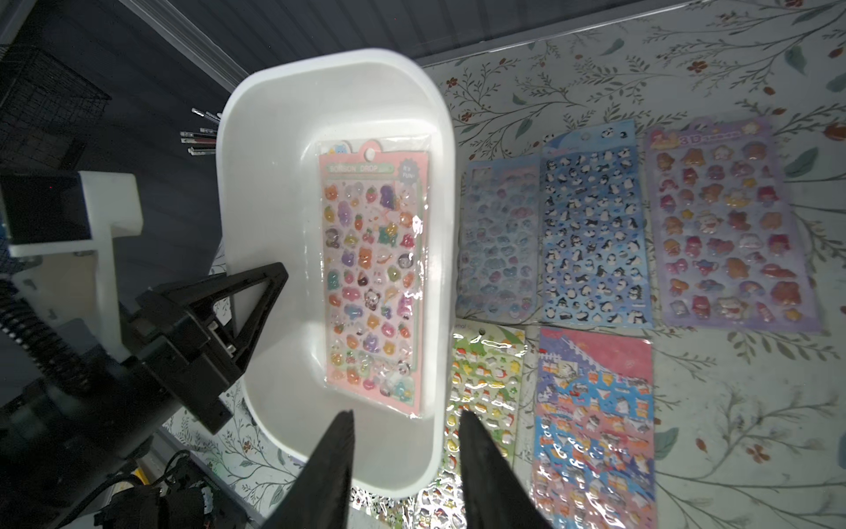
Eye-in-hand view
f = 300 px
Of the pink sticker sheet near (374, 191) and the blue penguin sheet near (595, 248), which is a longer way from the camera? The blue penguin sheet sits farther back.
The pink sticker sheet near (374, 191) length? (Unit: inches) 7.7 in, roughly.
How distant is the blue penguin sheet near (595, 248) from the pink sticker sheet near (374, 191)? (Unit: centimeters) I get 25.0 cm.
